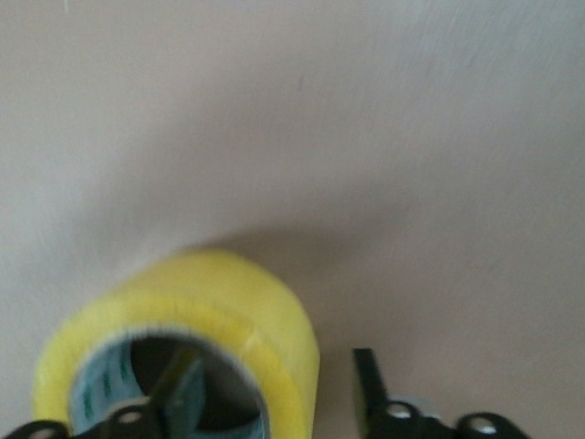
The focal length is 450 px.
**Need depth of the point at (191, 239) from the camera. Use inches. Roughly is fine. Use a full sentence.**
The range from the camera to the point at (191, 239) is 8 in.

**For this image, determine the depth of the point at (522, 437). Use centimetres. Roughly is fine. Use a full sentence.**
The point at (522, 437) is at a depth of 10 cm.

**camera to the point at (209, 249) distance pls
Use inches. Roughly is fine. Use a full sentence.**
The camera is separated from the point at (209, 249) by 8 in.

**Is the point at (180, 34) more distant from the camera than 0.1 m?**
Yes.

